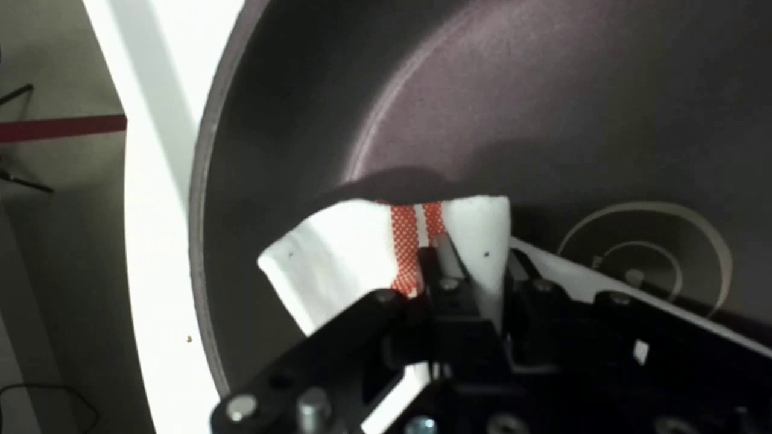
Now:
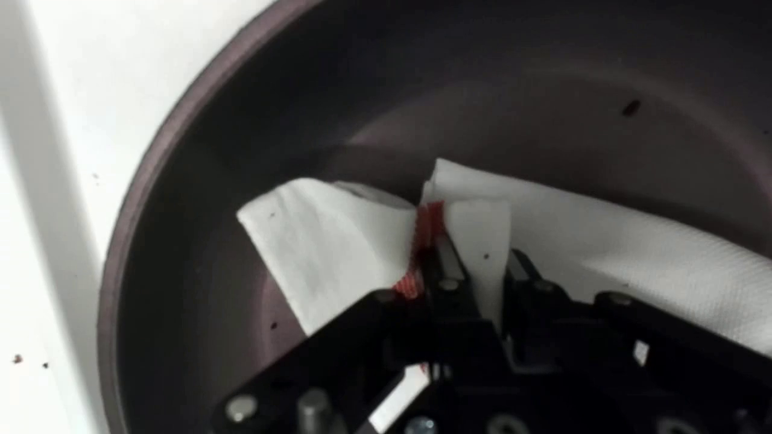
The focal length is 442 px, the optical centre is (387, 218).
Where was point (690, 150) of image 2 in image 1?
out of view
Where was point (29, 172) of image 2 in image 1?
[174, 163]
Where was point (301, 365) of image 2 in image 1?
on the gripper
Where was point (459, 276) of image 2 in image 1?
on the gripper
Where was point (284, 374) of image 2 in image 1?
on the gripper
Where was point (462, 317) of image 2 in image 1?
on the gripper
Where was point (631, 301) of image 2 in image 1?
on the gripper
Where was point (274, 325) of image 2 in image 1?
hidden
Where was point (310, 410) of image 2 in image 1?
on the gripper
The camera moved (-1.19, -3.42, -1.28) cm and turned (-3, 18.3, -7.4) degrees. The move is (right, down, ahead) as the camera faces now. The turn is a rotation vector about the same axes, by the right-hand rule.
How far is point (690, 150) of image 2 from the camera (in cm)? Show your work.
In image 1: out of view, so can't triangulate
Depth ≈ 17.8 cm
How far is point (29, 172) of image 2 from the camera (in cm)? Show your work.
In image 1: (174, 163)
Lens distortion: small
Without the rotation = (174, 163) rotated by (3, -18.3, 7.4) degrees = (-30, 77)
Shift in y = 77 − 172 = -95 px
Pixels from centre = 77 − 218 = -141 px
Depth = (focal length × move down − pixels from centre × move ahead) ÷ shift = (442 × (-3.42) − (-141) × (-1.28)) ÷ (-95) = (-1511.64 − 180.48) ÷ (-95) = -1692.12 ÷ (-95) = 17.8 cm
